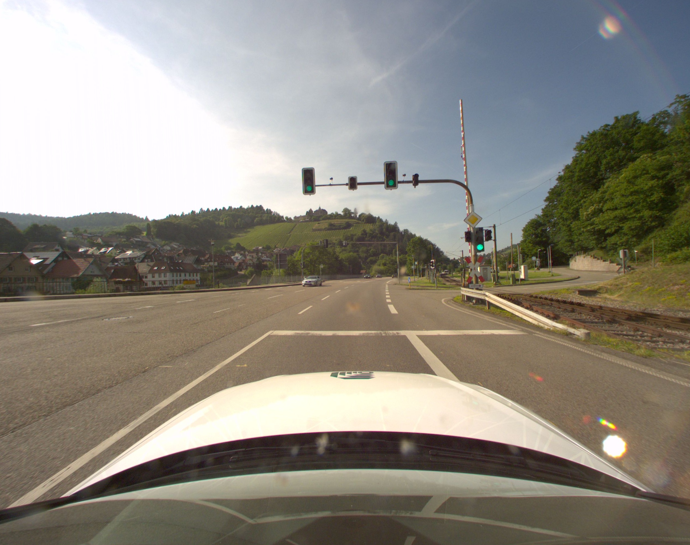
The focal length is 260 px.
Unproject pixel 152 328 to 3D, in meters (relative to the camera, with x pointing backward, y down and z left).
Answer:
(-7.40, 1.56, 5.35)

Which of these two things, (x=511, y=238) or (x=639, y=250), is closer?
(x=511, y=238)

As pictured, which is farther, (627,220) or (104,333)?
(627,220)

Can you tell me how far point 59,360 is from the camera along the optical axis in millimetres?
4695

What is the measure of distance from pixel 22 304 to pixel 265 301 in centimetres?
1226

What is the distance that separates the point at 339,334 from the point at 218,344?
2755mm

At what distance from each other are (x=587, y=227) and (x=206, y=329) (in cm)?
6864

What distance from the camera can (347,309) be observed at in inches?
456

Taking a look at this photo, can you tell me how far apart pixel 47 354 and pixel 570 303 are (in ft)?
65.2

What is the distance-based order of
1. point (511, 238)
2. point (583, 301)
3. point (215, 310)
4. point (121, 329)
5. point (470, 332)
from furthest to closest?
point (511, 238), point (583, 301), point (215, 310), point (121, 329), point (470, 332)

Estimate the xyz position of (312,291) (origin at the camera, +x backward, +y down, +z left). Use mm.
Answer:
(-22976, 1663, 2819)

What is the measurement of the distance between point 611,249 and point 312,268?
61.3 m

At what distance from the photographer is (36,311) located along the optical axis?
35.9 feet

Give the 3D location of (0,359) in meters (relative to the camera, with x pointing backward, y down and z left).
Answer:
(-4.85, 1.55, 6.24)

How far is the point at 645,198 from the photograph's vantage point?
3850cm

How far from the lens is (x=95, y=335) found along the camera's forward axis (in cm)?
658

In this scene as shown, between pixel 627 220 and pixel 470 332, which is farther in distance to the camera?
pixel 627 220

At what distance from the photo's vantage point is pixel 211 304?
13159 mm

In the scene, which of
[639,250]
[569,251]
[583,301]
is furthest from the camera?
[569,251]

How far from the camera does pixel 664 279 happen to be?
1446 centimetres

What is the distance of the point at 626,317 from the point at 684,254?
15569 mm

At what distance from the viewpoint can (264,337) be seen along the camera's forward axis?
6.32m

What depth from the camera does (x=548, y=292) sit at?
19564mm
